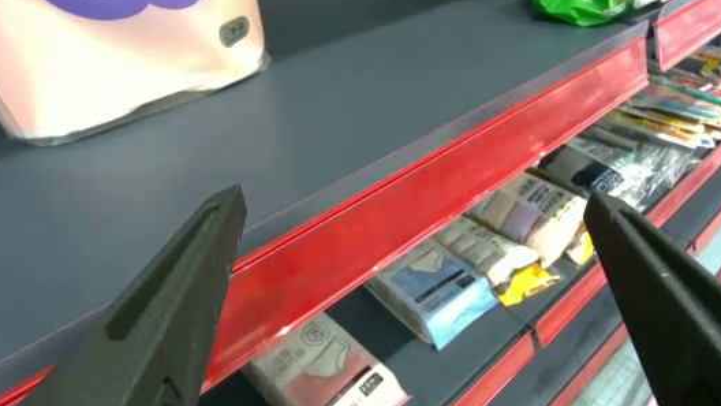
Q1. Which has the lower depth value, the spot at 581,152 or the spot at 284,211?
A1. spot at 284,211

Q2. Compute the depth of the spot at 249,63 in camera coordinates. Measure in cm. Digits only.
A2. 30.2

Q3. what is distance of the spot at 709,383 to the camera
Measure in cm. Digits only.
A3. 7.4

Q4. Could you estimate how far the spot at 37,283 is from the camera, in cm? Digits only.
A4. 18.6

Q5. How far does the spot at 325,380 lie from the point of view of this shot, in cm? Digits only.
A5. 54.6

